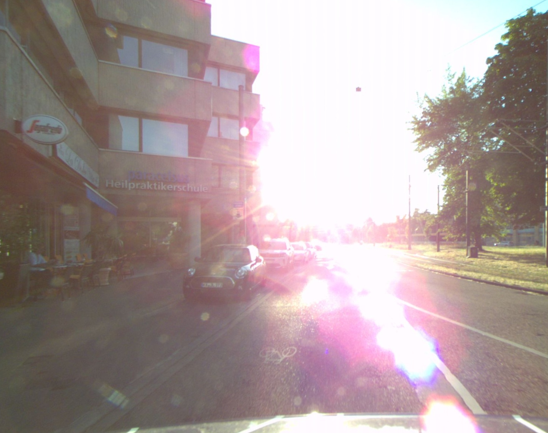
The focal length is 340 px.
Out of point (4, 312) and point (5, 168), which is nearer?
point (4, 312)

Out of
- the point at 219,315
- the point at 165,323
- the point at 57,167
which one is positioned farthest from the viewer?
the point at 57,167

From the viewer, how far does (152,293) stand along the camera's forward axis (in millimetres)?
11293

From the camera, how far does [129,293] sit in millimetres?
11261

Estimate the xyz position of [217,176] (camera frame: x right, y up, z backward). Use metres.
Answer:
(-3.99, 3.06, -28.89)

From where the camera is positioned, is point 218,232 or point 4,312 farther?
point 218,232

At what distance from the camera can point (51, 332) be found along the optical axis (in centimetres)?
685

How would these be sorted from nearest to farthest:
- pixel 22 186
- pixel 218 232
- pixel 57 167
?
pixel 57 167 → pixel 22 186 → pixel 218 232

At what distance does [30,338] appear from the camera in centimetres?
646

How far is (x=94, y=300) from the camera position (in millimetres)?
10026

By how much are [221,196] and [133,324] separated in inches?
820

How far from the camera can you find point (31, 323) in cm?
755

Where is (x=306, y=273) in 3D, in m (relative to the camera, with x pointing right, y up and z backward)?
(1.83, -2.91, -17.45)

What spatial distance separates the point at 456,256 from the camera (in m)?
25.6

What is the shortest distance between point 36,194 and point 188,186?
578 cm

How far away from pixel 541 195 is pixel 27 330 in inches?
925

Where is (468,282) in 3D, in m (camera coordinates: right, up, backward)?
(7.62, -2.55, -11.99)

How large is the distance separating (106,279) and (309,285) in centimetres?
652

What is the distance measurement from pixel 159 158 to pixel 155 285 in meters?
7.09

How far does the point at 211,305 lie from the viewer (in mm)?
9253

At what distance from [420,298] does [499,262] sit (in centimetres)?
1382

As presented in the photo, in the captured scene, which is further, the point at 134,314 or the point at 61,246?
the point at 61,246

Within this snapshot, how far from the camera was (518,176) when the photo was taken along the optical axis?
2005 cm
